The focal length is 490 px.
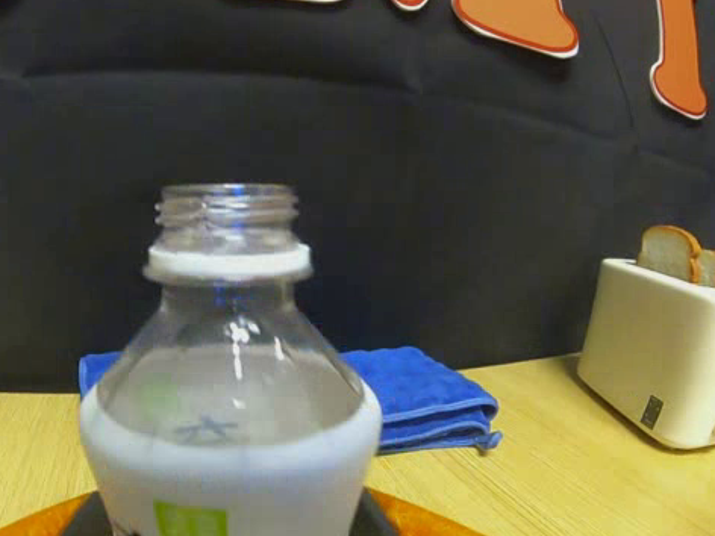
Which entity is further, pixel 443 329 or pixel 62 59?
pixel 443 329

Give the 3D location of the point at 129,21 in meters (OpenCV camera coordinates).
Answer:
(-0.140, -0.196, 0.264)

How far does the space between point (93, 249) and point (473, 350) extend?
366 millimetres

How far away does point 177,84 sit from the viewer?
0.293 meters

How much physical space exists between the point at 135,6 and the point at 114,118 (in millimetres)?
95

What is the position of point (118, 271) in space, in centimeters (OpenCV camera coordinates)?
(-17.3, 0.2, 32.2)

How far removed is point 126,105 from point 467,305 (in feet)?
1.134

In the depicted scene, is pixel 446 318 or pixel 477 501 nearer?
pixel 477 501

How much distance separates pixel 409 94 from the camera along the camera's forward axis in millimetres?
356

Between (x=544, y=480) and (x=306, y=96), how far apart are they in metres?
0.338

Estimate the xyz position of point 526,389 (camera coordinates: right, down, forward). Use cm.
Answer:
(16.8, 12.6, 43.4)

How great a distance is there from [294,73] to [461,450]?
32.2cm

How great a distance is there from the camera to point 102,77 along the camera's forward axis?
0.890 ft

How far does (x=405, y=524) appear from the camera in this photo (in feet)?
0.363

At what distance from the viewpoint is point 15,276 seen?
287 millimetres

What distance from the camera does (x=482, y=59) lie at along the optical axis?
0.370 metres

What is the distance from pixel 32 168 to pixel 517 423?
0.427 m

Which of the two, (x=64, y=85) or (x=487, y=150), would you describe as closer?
(x=64, y=85)

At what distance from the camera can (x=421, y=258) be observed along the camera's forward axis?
0.409 metres

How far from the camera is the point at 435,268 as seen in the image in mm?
419

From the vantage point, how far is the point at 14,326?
0.297m
